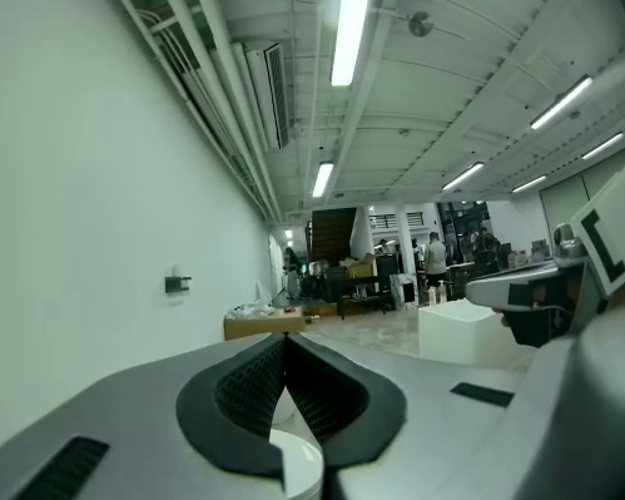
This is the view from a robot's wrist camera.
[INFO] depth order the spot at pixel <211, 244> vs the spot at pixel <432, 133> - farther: The spot at pixel <432, 133>
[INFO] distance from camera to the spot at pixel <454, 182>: 13.3 ft
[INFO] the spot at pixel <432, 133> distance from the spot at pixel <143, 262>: 12.8 ft
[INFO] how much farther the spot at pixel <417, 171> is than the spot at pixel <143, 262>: 9.5 ft
